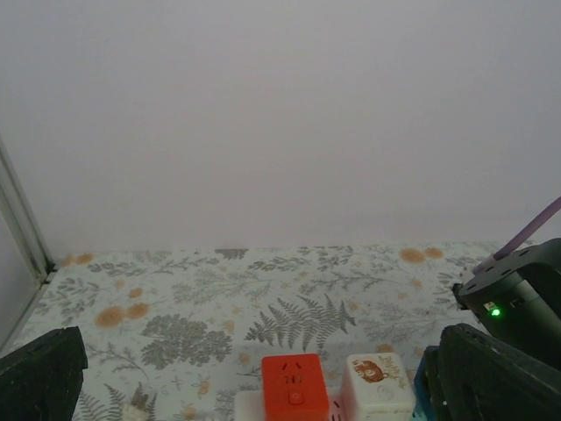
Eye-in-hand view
the white power strip at (249, 399) L-R distance from jaws (cm; count right as positive): -0.8
jaw tips to the white power strip at (249, 399) forward along the gripper's axis (cm): 22.4
the white power strip at (249, 399) height off gripper centerline, wrist view (cm; positive means up): -30.2
